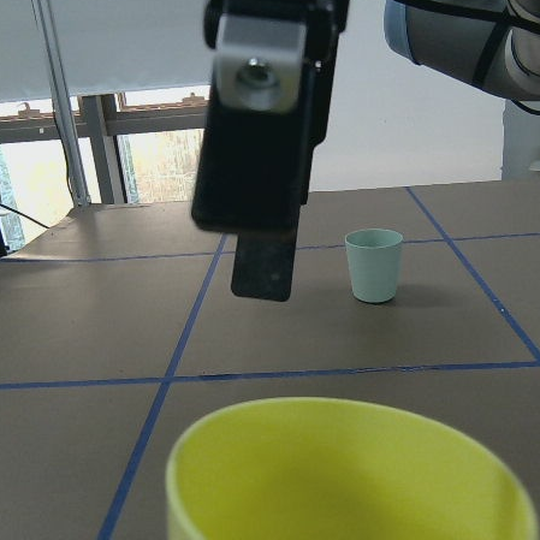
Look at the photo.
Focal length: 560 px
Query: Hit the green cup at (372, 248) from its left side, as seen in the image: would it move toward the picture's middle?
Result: No
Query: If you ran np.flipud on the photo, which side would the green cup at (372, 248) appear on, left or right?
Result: Right
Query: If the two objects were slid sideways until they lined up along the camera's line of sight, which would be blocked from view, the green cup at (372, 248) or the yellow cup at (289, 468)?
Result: The green cup
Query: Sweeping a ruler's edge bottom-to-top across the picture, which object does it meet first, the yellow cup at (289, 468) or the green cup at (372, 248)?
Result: The yellow cup
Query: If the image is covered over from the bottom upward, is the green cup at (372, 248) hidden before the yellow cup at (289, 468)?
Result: No
